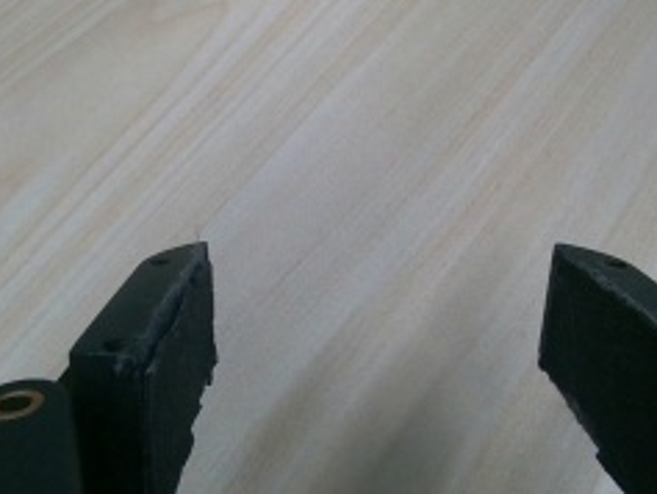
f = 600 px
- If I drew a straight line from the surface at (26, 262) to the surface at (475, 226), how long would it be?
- Roughly 11.2 centimeters in a straight line.
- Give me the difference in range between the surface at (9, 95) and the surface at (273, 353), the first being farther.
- Around 3.5 centimeters, I think.
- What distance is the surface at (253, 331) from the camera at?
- 14.0 centimeters from the camera.
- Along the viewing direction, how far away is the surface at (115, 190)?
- 15.8 centimeters or so.
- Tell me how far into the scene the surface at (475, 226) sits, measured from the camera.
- Maybe 15.1 centimeters.
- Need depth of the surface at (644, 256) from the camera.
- Around 14.6 centimeters.
